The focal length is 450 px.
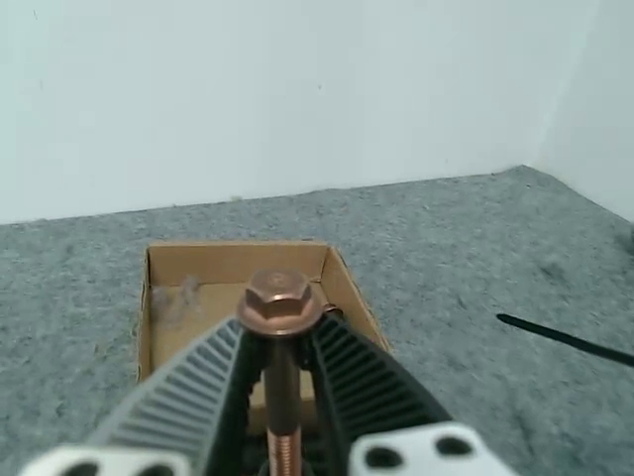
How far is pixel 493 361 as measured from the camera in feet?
1.248

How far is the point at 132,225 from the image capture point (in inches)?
17.78

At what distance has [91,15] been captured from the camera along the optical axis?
387 millimetres

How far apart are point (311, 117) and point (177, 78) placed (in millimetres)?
164

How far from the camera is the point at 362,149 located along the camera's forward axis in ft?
2.000

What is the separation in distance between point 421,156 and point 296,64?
9.96 inches

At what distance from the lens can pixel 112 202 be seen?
0.489m

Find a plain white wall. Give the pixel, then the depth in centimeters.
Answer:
[298,89], 51.8 centimeters

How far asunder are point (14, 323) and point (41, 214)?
172mm

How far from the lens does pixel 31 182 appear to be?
17.58 inches

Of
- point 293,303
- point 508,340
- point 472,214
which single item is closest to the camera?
point 293,303

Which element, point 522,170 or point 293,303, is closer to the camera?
point 293,303

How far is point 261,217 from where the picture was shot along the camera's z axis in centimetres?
51.8

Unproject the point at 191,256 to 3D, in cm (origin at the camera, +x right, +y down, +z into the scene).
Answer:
(-10.4, 1.2, 37.7)

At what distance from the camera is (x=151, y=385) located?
92 mm

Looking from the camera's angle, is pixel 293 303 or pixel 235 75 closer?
pixel 293 303

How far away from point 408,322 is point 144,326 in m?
0.225

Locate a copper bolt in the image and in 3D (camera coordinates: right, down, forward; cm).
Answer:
[277, 301], at (-0.9, 1.5, 11.0)

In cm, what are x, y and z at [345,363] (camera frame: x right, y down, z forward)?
(0.7, 2.8, 10.1)
